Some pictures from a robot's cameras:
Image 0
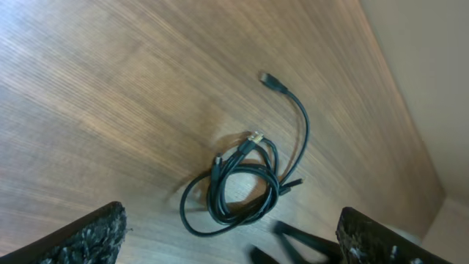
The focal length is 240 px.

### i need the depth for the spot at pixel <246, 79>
~30.9 cm.

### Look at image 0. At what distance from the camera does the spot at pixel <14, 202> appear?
~21.3 cm.

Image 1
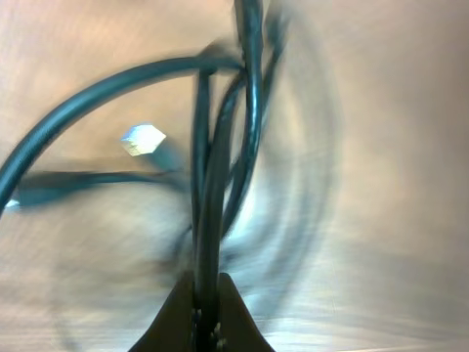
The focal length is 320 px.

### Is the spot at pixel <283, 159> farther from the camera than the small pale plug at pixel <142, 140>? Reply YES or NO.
YES.

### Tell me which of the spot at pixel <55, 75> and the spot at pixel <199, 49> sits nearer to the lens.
The spot at pixel <55, 75>.

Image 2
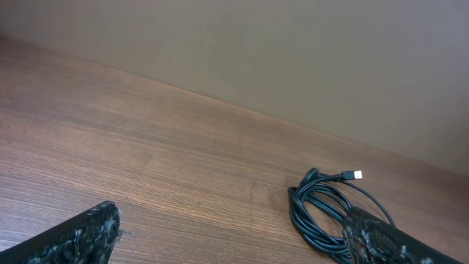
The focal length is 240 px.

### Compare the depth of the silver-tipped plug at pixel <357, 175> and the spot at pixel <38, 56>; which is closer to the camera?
The silver-tipped plug at pixel <357, 175>.

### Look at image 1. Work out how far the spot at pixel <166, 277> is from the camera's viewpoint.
~18.2 cm.

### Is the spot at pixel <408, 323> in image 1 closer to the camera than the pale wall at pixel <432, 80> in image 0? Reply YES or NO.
YES.

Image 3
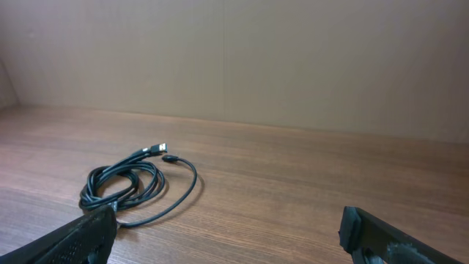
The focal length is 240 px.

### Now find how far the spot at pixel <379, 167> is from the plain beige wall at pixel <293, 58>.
~29.5 cm.

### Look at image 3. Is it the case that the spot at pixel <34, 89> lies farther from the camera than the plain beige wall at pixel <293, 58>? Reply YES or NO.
YES.

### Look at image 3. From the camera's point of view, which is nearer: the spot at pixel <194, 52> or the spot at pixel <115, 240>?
The spot at pixel <115, 240>.

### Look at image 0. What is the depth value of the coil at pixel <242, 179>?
~34.6 cm.

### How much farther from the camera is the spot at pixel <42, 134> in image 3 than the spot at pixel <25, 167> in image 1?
50.0 cm.

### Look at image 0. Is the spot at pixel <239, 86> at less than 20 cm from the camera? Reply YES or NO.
NO.

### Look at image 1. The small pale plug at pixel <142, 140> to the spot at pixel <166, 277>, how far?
~8.1 cm.

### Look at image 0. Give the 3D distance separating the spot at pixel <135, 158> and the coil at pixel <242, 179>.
~15.3 cm.

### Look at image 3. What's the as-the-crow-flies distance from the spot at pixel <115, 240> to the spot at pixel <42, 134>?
~49.6 cm.

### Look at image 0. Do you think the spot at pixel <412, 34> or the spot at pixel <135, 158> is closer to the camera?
The spot at pixel <135, 158>.

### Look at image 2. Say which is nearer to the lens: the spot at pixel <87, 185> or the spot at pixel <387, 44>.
The spot at pixel <87, 185>.

